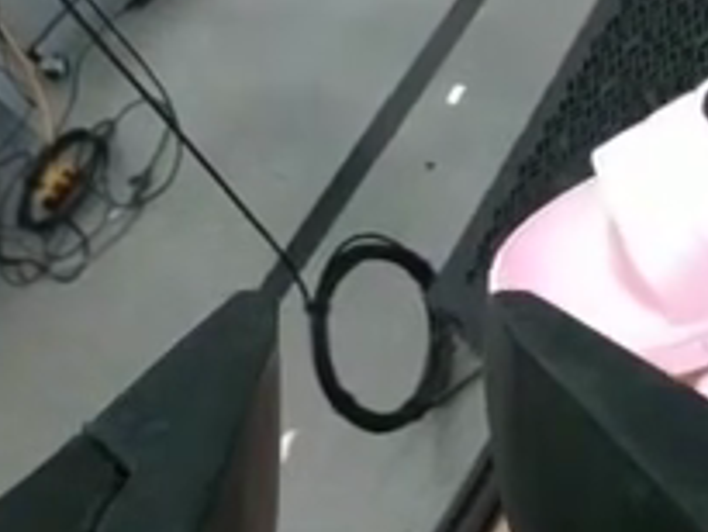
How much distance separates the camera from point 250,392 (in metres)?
0.084

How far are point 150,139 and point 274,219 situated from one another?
0.509 meters

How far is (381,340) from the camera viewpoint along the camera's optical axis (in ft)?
5.656

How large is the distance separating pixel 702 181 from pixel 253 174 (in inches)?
75.20

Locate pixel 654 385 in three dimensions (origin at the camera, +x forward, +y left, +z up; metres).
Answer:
(0.086, -0.022, -0.009)

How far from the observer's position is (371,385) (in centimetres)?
169.0

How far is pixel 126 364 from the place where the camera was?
218.3 centimetres

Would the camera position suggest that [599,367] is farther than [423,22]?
No

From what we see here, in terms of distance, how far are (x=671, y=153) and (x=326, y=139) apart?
181.6 centimetres

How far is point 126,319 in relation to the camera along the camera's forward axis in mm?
2251

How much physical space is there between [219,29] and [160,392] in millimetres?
2620

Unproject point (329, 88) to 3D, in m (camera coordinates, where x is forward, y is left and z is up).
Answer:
(2.287, 0.053, 0.368)

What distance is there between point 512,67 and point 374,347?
640 millimetres

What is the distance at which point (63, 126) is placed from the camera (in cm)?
274.2

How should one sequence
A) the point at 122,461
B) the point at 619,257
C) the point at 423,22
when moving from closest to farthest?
the point at 122,461 < the point at 619,257 < the point at 423,22

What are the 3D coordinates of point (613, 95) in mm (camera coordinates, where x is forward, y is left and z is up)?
(1024, -234, 157)

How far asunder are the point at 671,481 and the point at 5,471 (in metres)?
2.279

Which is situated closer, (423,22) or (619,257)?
(619,257)

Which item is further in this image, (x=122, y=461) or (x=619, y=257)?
(x=619, y=257)

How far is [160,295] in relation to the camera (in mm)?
2231

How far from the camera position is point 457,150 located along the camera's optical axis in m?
2.012

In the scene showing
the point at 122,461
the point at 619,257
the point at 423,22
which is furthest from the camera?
the point at 423,22

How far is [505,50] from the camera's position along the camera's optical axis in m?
2.080
